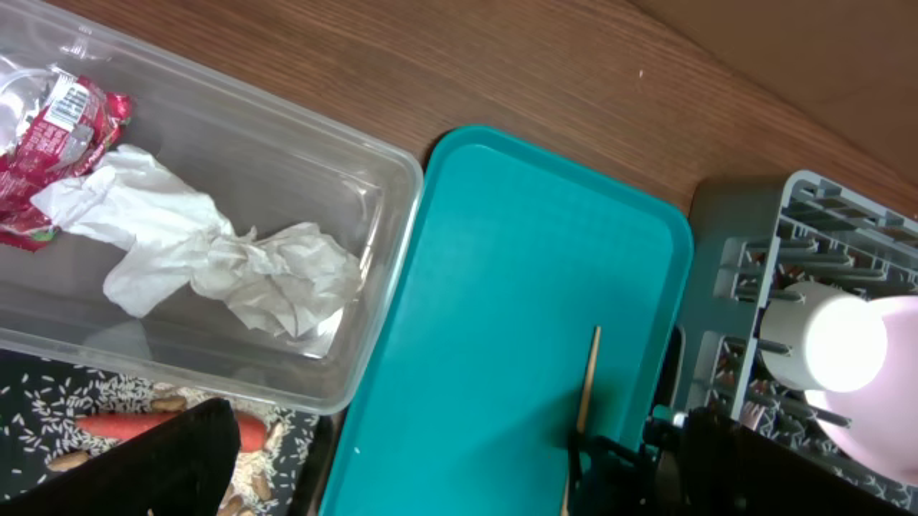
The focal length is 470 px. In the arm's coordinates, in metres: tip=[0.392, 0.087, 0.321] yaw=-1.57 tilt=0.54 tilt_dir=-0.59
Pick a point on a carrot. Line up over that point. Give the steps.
Carrot: at (122, 427)
Where the gripper would land: (343, 296)
Gap right in the picture ≈ -0.160 m
Gap up in the picture ≈ -0.099 m
Picture right, in the arm's axes = (cos(yaw), sin(yaw)) = (cos(-1.57), sin(-1.57)) = (0.001, -1.000)
Picture up, in the arm's axes = (-sin(yaw), cos(yaw)) = (1.000, 0.001)
Move = gap right × picture right + gap up × picture up = -0.160 × (0.001, -1.000) + (-0.099) × (1.000, 0.001) = (-0.099, 0.160) m
Goal = tip + move = (0.392, 0.087) + (-0.099, 0.160) = (0.293, 0.247) m
Distance to move = √((-0.099)² + 0.160²) = 0.188 m
Lined up already (within 0.02 m)? 0.188 ≥ 0.02, so no
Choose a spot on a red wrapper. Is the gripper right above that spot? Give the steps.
Red wrapper: at (75, 129)
Where the gripper would land: (343, 296)
Gap right in the picture ≈ -0.171 m
Gap up in the picture ≈ 0.112 m
Picture right, in the arm's axes = (cos(yaw), sin(yaw)) = (cos(-1.57), sin(-1.57)) = (0.001, -1.000)
Picture up, in the arm's axes = (-sin(yaw), cos(yaw)) = (1.000, 0.001)
Move = gap right × picture right + gap up × picture up = -0.171 × (0.001, -1.000) + 0.112 × (1.000, 0.001) = (0.112, 0.171) m
Goal = tip + move = (0.392, 0.087) + (0.112, 0.171) = (0.504, 0.258) m
Distance to move = √(0.112² + 0.171²) = 0.204 m
Lined up (within 0.02 m)? 0.204 ≥ 0.02, so no
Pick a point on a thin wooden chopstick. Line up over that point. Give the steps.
Thin wooden chopstick: at (597, 331)
Where the gripper would land: (343, 296)
Gap right in the picture ≈ 0.258 m
Gap up in the picture ≈ -0.044 m
Picture right, in the arm's axes = (cos(yaw), sin(yaw)) = (cos(-1.57), sin(-1.57)) = (0.001, -1.000)
Picture up, in the arm's axes = (-sin(yaw), cos(yaw)) = (1.000, 0.001)
Move = gap right × picture right + gap up × picture up = 0.258 × (0.001, -1.000) + (-0.044) × (1.000, 0.001) = (-0.044, -0.258) m
Goal = tip + move = (0.392, 0.087) + (-0.044, -0.258) = (0.348, -0.171) m
Distance to move = √((-0.044)² + (-0.258)²) = 0.262 m
Lined up already (within 0.02 m)? 0.262 ≥ 0.02, so no
